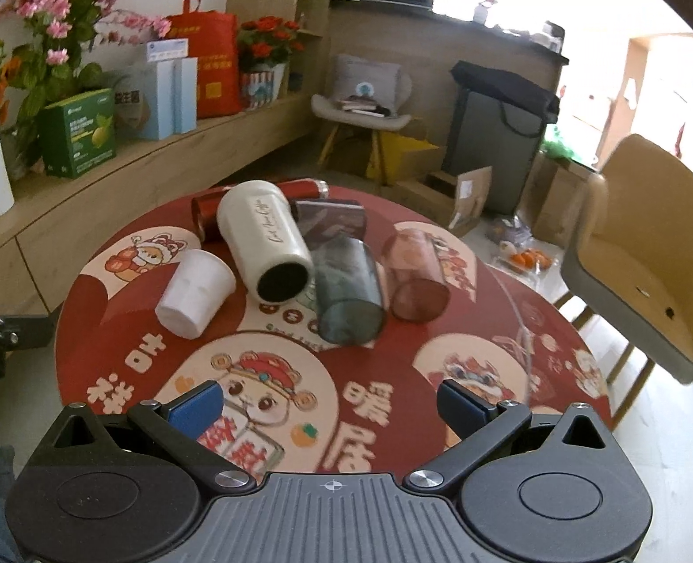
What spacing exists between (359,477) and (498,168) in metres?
1.718

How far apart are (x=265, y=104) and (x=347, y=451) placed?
1325 mm

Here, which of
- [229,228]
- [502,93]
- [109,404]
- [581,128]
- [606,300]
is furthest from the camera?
[581,128]

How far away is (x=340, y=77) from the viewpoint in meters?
1.415

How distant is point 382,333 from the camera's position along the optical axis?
32.8 centimetres

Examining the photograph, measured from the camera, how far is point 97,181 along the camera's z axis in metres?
0.573

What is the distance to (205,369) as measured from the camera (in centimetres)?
25.9

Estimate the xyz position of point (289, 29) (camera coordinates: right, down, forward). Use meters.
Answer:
(-0.216, -1.034, 1.042)

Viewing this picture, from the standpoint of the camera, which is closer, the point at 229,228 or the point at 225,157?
the point at 229,228

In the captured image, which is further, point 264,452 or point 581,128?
point 581,128

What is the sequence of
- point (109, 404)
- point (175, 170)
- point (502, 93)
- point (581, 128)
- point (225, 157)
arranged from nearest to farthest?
point (109, 404), point (175, 170), point (225, 157), point (502, 93), point (581, 128)

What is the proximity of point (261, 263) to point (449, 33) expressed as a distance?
177.9 cm

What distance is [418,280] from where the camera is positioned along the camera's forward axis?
31.2cm

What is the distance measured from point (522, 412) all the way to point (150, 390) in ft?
0.877

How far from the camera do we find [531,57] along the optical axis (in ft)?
4.065

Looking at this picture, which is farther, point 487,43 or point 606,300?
point 487,43

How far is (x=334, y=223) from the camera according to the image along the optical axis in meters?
0.395

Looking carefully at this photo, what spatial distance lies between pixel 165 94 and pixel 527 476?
991mm

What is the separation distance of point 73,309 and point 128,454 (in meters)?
0.341

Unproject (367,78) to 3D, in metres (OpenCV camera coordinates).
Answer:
(0.111, -0.993, 1.393)

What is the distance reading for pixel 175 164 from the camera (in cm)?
82.8

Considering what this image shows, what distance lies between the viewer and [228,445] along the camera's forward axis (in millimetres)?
211

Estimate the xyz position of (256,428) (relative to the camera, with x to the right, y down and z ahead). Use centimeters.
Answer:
(-6.8, 11.2, 22.6)
